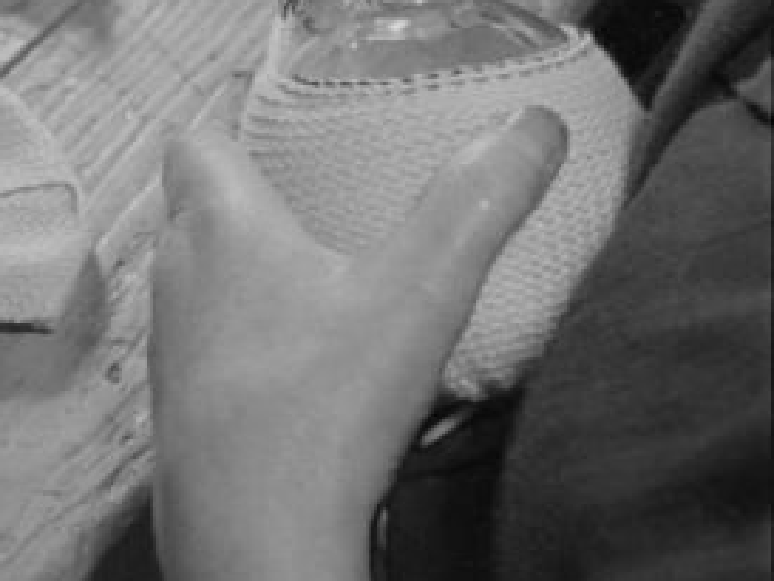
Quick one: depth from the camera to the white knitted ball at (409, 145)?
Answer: 1.122 metres
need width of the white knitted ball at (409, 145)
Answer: 0.111 metres
